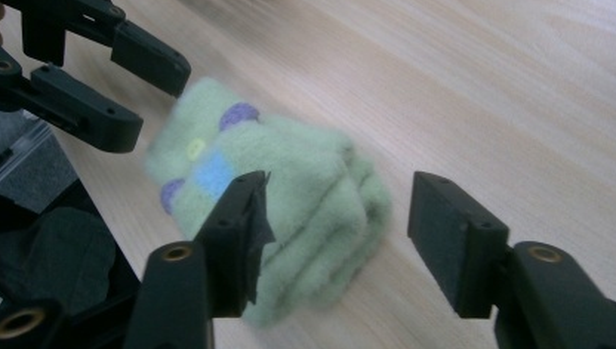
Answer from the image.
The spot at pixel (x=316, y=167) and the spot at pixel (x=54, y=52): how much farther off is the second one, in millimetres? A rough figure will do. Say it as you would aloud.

fifty-five millimetres

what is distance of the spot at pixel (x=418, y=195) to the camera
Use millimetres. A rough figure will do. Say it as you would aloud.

one hundred millimetres

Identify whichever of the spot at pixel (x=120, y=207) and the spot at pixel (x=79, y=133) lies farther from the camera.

the spot at pixel (x=120, y=207)

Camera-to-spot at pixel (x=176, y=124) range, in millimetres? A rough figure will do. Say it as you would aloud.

one hundred fifty-eight millimetres

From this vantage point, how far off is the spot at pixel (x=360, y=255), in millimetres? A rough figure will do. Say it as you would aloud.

one hundred forty-five millimetres

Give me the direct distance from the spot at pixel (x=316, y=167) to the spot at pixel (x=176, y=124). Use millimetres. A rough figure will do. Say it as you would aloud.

seventy-seven millimetres

